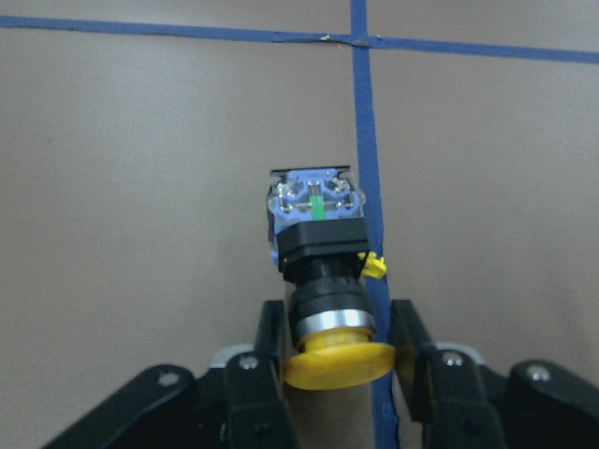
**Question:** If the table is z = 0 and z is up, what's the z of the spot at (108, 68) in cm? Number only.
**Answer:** 0.0

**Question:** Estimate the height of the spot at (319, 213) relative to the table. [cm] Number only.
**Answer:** 3.1

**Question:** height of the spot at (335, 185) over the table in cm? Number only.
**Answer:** 3.1

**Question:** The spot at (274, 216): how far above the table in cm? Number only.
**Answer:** 2.8

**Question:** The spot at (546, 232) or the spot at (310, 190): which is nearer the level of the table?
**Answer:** spot at (546, 232)

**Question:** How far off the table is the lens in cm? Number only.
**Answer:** 17.0

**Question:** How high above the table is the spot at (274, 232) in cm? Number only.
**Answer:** 2.4

